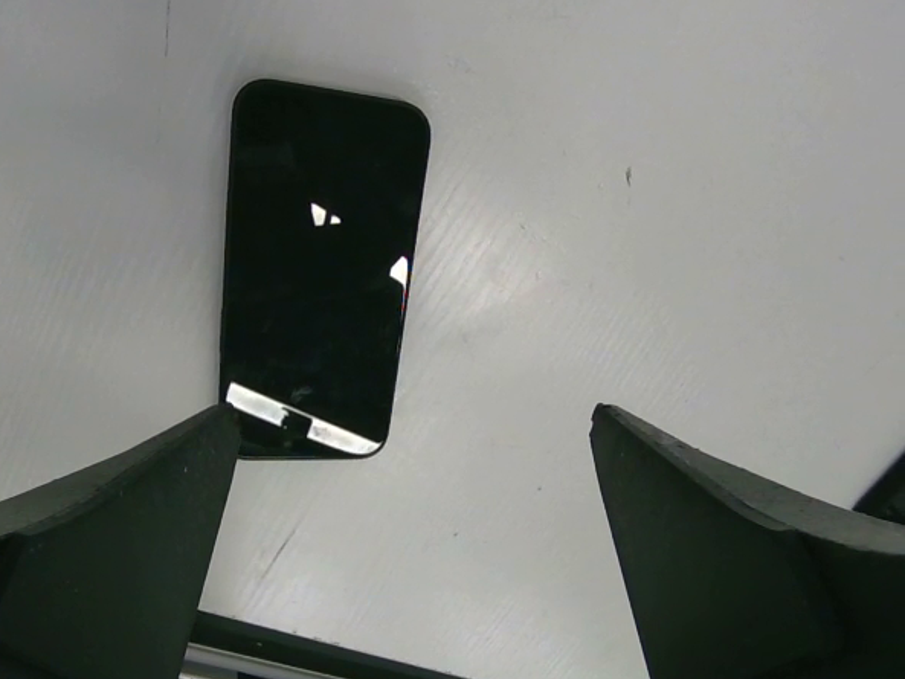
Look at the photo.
Range to the phone located at (322, 331)? Measure in m. Tell me briefly. The estimated depth of the phone located at (322, 331) from the camera is 0.236m.
Do we move right or left to line up with the phone located at (322, 331)? Tell me briefly. For alignment with the phone located at (322, 331), the direction of travel is left.
